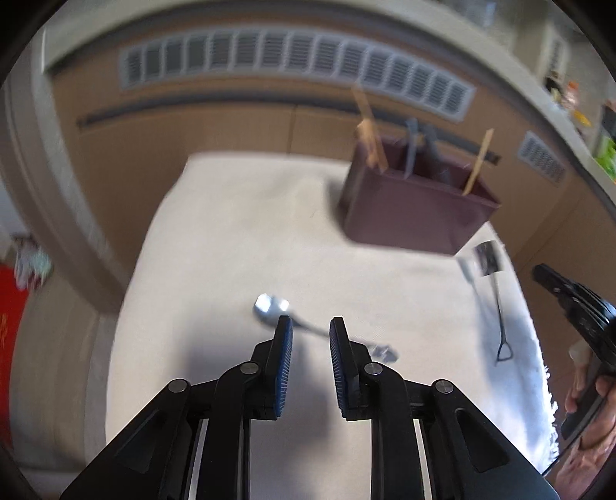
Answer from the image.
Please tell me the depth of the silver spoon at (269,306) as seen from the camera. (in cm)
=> 21.1 cm
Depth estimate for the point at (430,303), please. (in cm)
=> 24.0 cm
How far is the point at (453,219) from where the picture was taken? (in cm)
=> 23.2 cm
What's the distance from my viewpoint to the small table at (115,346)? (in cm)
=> 15.9 cm
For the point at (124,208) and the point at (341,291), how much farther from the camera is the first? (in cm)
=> 18.4 cm
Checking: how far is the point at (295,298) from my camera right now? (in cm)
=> 22.0 cm
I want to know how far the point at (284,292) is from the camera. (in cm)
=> 22.3 cm
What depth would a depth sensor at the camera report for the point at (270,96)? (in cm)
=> 29.4 cm
